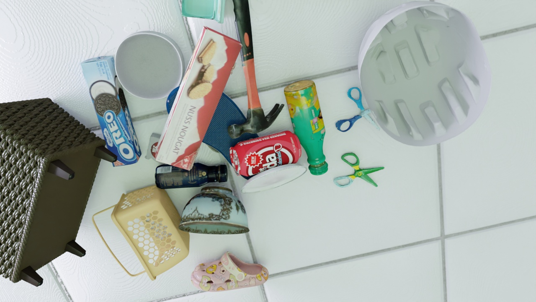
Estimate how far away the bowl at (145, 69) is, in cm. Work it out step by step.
Edges: (115, 65), (184, 65)
True span ≈ 13.9 cm
Span in pixels = 184 - 115 = 69 px
Focal length ≈ 380 px
Distance = focal length × true span / span in pixels = 380 × 13.9 / 69 = 76.6 cm
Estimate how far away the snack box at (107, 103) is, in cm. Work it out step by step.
Edges: (96, 57), (128, 164)
True span ≈ 23.5 cm
Span in pixels = √((128 - 96)² + (164 - 57)²) = 112 px
Distance = focal length × true span / span in pixels = 380 × 23.5 / 112 = 79.7 cm
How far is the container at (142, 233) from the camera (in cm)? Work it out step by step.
Edges: (122, 193), (172, 267)
True span ≈ 20.4 cm
Span in pixels = √((172 - 122)² + (267 - 193)²) = 89 px
Distance = focal length × true span / span in pixels = 380 × 20.4 / 89 = 87.1 cm
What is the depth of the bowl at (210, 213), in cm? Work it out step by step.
Edges: (179, 225), (248, 225)
True span ≈ 15.8 cm
Span in pixels = 248 - 179 = 69 px
Distance = focal length × true span / span in pixels = 380 × 15.8 / 69 = 87.0 cm
